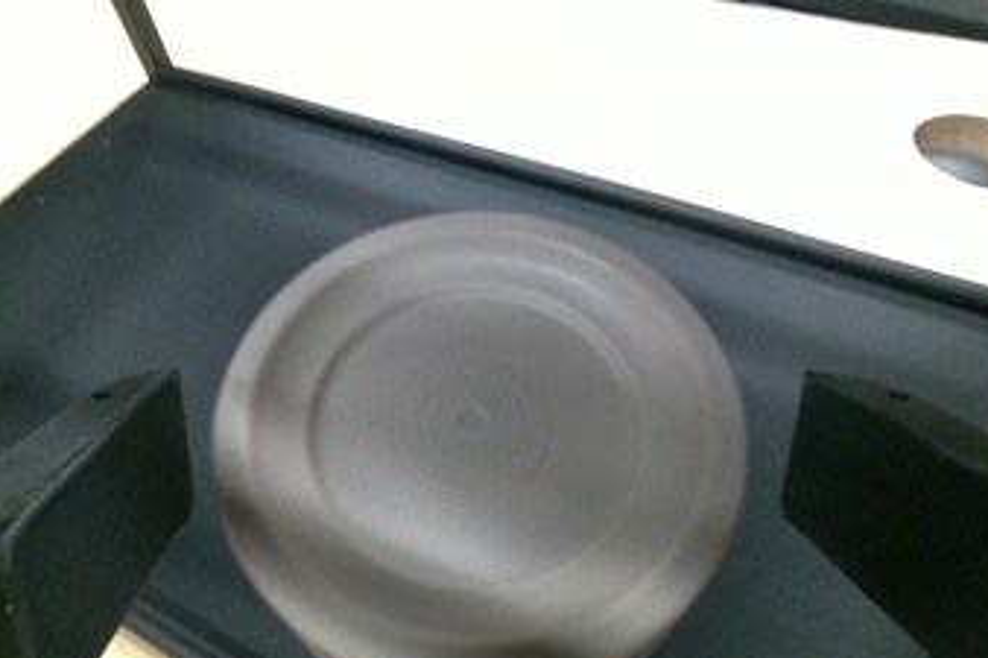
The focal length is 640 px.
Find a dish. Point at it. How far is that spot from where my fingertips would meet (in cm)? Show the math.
Where the fingertips would meet: at (479, 387), depth ≈ 11.2 cm
Dish: at (475, 451), depth ≈ 9.8 cm
Ahead = object depth − fingertip depth = 9.8 − 11.2 = -1.4 cm
Right of the fingertips ≈ -0.2 cm
Down from the fingertips ≈ 0.9 cm
Straight-line distance = √(ahead² + right² + down²) = √((-1.4)² + (-0.2)² + 0.9²) = 1.7 cm
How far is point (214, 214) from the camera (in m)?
0.251
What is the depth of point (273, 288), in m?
0.227
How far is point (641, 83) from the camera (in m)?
0.302
